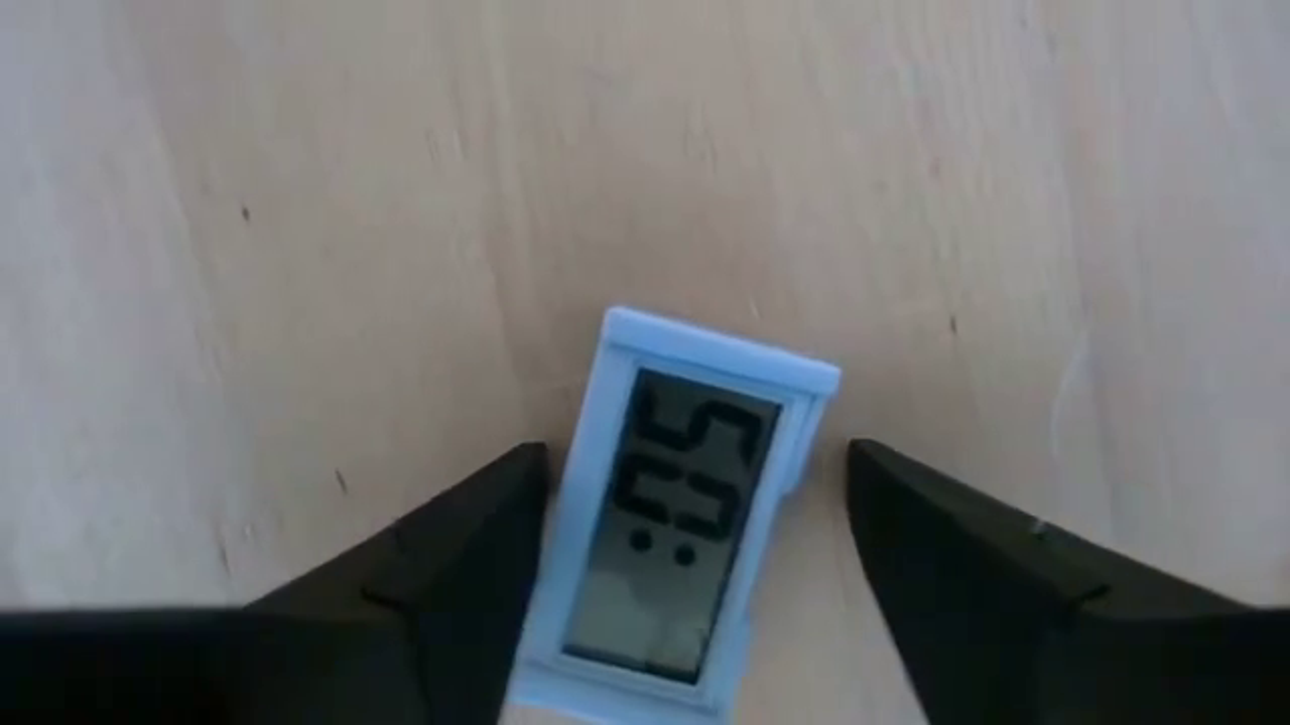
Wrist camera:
(1) Check whether the width of the digital display @ (696,425) is under 10 mm. Return a boolean.
Solution: false
(2) real length of the digital display @ (696,425) (millimeters)? No need to be exact.
Solution: roughly 45 mm
(3) What depth does the camera see the digital display @ (696,425) at (millimeters)? No need to be exact.
Solution: roughly 94 mm
